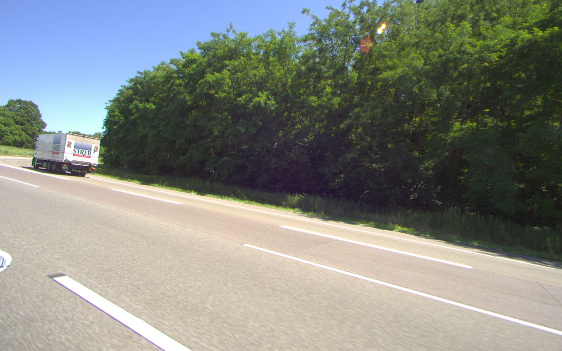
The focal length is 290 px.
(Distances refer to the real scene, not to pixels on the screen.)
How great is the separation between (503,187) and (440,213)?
17.2ft

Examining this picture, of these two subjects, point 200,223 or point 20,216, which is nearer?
point 20,216

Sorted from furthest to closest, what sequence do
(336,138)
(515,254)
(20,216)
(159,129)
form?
(159,129) → (336,138) → (515,254) → (20,216)

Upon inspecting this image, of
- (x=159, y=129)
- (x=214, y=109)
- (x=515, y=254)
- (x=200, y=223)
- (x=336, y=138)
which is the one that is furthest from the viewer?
(x=159, y=129)

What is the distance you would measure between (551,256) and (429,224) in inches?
209

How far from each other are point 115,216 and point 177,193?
13746 mm

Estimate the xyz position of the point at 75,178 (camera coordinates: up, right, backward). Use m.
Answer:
(0.38, -16.84, -23.55)

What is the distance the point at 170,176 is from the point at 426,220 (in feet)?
97.5

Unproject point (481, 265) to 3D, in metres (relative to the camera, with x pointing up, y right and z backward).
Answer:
(-2.28, 5.73, -8.32)

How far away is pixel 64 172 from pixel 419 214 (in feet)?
94.0

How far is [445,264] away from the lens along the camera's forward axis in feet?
25.4

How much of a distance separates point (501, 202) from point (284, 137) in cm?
1747

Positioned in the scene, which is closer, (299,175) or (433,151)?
(433,151)

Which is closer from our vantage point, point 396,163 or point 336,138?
point 396,163

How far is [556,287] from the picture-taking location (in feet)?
22.3

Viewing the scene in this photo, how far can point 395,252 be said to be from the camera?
8.63 meters

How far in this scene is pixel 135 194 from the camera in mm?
16602

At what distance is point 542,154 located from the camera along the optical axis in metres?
14.9

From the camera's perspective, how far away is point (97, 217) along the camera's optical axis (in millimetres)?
7996

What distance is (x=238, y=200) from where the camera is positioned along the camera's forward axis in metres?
21.8

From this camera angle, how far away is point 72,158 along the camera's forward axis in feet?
77.3

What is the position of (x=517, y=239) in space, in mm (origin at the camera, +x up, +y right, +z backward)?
(-2616, 11504, -14109)

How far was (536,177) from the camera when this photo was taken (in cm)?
1495
